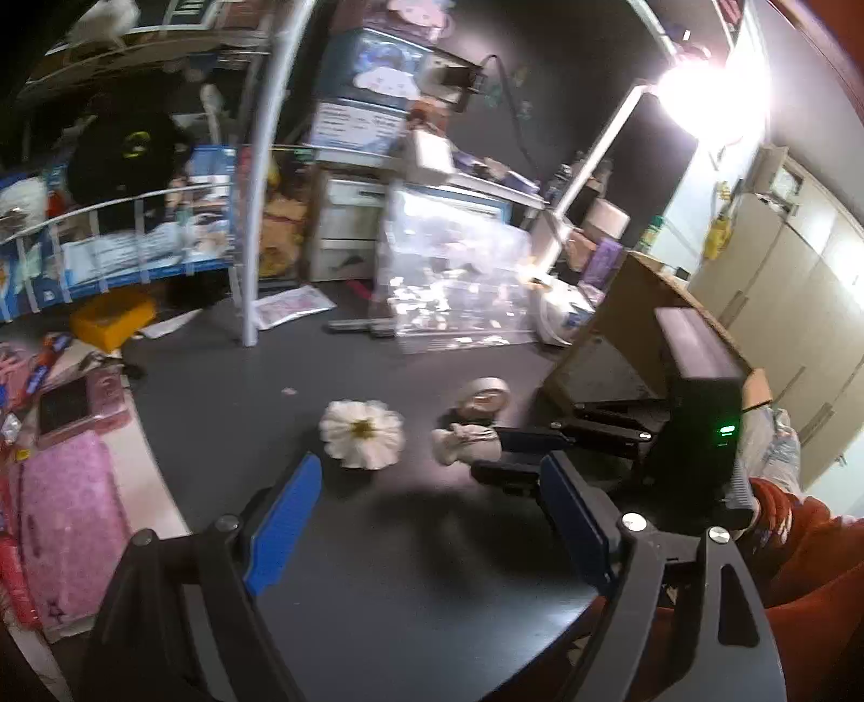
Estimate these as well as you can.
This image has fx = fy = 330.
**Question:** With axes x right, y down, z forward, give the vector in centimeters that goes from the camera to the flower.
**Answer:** (-4.5, 4.6, 21.3)

